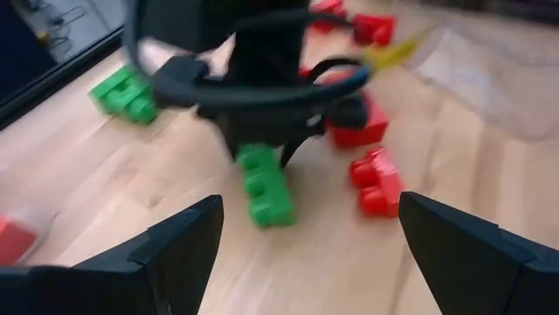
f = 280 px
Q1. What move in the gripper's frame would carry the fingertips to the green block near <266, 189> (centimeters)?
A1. 2.5cm left, then 6.0cm down, then 14.3cm forward

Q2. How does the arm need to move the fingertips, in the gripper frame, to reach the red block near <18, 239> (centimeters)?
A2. 24.9cm left, then 9.9cm down, then 11.7cm forward

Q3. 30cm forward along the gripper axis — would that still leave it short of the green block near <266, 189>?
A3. no

